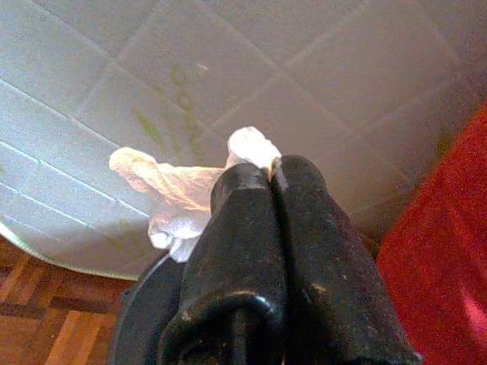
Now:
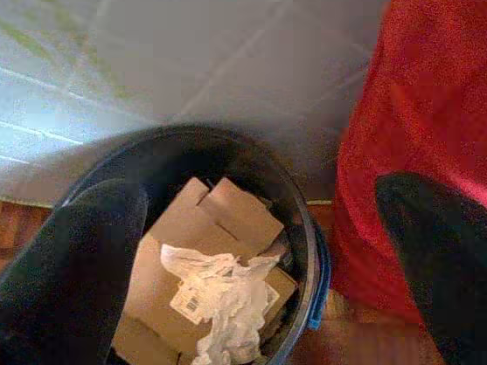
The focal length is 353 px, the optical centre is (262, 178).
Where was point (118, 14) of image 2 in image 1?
[230, 125]
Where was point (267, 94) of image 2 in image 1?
hidden
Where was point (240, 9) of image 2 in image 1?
[321, 137]
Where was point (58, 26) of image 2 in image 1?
[182, 125]
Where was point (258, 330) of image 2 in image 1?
out of view
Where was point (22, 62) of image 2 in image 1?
[138, 145]
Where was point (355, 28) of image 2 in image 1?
[402, 165]
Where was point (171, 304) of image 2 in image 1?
out of view
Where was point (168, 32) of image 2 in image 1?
hidden
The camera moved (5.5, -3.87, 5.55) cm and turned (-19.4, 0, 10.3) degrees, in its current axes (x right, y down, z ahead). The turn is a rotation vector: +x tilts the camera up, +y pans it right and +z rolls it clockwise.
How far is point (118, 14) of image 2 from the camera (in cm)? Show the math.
Same point in image 1: (230, 125)
Lens distortion: small
With the camera's turn undone = (230, 125) rotated by (19.4, 0, -10.3) degrees = (205, -1)
Disparity in x = 205 - 118 = 87 px
Pixels from centre = 205 - 262 = -57 px
Depth = (focal length * move right - pixels from centre * move ahead) / disparity = (353 * 5.5 - (-57) * 5.55) / 87 = (1941.5 - (-316.35)) / 87 = 2257.85 / 87 = 26.0 cm
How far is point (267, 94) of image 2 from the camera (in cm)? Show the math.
Same point in image 1: hidden, so can't triangulate
Estimated depth: about 36.9 cm
